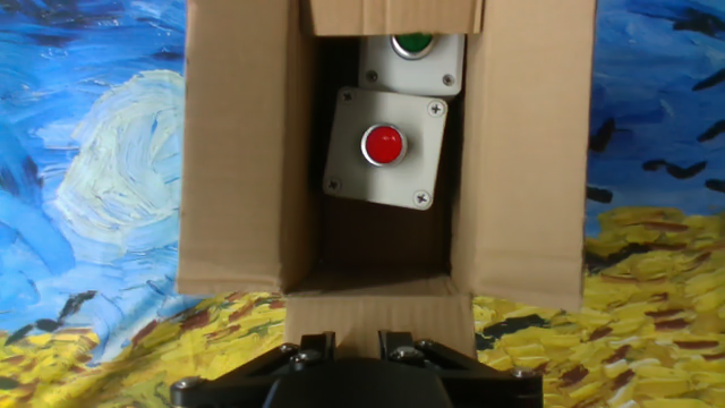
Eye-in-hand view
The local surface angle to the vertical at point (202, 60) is 73 degrees.
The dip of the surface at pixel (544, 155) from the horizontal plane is 33 degrees.
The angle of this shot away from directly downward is 4 degrees.
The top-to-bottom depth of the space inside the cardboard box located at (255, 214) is 15.6 cm.
